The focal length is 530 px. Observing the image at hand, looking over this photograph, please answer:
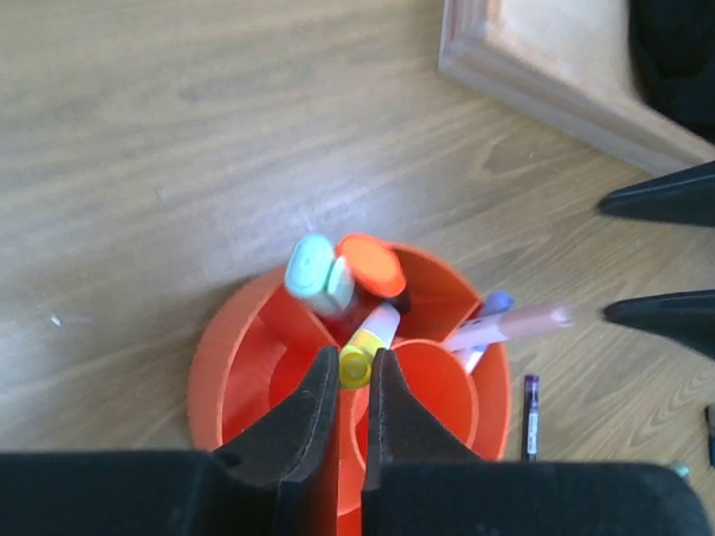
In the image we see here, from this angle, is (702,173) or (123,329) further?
(123,329)

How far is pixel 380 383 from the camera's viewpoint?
111mm

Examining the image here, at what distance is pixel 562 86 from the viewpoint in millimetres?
378

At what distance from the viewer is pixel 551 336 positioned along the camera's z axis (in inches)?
16.53

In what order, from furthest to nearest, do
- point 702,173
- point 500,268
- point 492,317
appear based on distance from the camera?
1. point 500,268
2. point 492,317
3. point 702,173

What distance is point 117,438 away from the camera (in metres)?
0.27

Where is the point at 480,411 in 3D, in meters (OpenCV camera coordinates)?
(0.066, 0.077, 0.277)

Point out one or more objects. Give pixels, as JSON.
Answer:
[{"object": "tub", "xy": [237, 368]}]

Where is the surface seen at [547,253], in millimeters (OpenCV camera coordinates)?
(155, -11, 424)

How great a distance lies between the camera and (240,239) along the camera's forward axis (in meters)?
0.30

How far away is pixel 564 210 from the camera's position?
438 mm

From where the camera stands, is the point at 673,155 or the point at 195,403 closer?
the point at 195,403

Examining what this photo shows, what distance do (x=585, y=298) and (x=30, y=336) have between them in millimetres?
398

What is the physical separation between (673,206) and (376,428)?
171 mm

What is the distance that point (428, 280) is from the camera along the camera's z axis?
269mm

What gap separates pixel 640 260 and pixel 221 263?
389 millimetres

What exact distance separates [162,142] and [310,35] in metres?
0.12

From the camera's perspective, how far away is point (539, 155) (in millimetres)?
428
